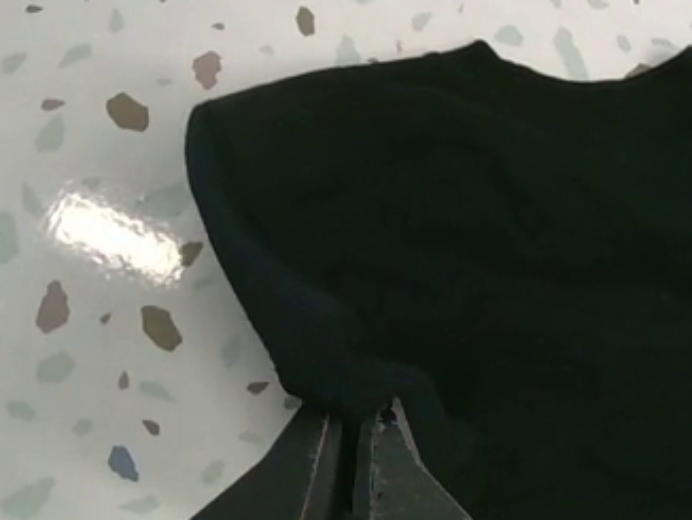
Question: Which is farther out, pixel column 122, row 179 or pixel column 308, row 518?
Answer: pixel column 122, row 179

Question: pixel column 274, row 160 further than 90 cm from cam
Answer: no

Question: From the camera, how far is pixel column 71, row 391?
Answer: 33.4 cm

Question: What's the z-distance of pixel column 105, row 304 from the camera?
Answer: 34.2 cm

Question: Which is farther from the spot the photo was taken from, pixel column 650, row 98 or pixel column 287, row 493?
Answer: pixel column 650, row 98

